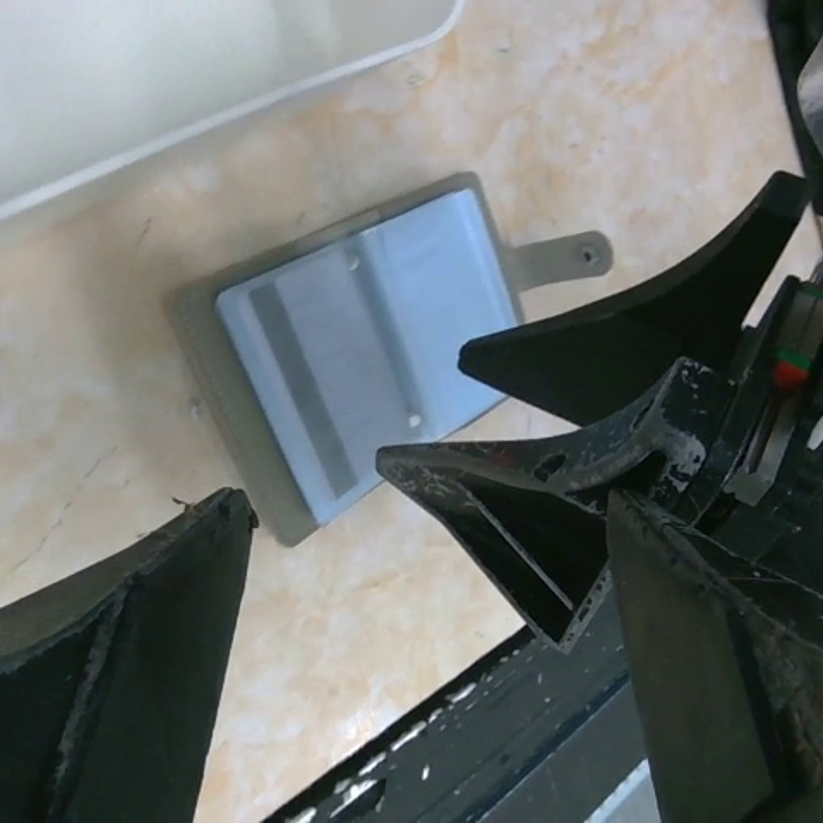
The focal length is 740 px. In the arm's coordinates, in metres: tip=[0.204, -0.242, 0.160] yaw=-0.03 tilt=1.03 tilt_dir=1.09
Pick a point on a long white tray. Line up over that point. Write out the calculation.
Long white tray: pixel (117, 86)
Spot straight below the gripper: (189, 468)
Offset right in the image ≈ -0.028 m
Offset up in the image ≈ 0.130 m
Image right, in the arm's axes = (cos(yaw), sin(yaw)) = (cos(-0.03), sin(-0.03)) = (1.000, -0.030)
Image up, in the arm's axes = (-sin(yaw), cos(yaw)) = (0.030, 1.000)
Move = offset right · image right + offset up · image up = -0.028 · (1.000, -0.030) + 0.130 · (0.030, 1.000) = (-0.024, 0.131) m
Goal = tip + move = (0.204, -0.242) + (-0.024, 0.131) = (0.180, -0.111) m
Distance to move = √((-0.024)² + 0.131²) = 0.133 m
Lined up to begin with (within 0.02 m)? 0.133 ≥ 0.02, so no
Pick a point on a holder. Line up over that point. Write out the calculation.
Holder: pixel (357, 343)
Spot straight below the gripper: (189, 468)
Offset right in the image ≈ 0.066 m
Offset up in the image ≈ 0.049 m
Image right, in the arm's axes = (cos(yaw), sin(yaw)) = (cos(-0.03), sin(-0.03)) = (1.000, -0.030)
Image up, in the arm's axes = (-sin(yaw), cos(yaw)) = (0.030, 1.000)
Move = offset right · image right + offset up · image up = 0.066 · (1.000, -0.030) + 0.049 · (0.030, 1.000) = (0.067, 0.047) m
Goal = tip + move = (0.204, -0.242) + (0.067, 0.047) = (0.271, -0.195) m
Distance to move = √(0.067² + 0.047²) = 0.082 m
Lined up to begin with (within 0.02 m)? 0.082 ≥ 0.02, so no
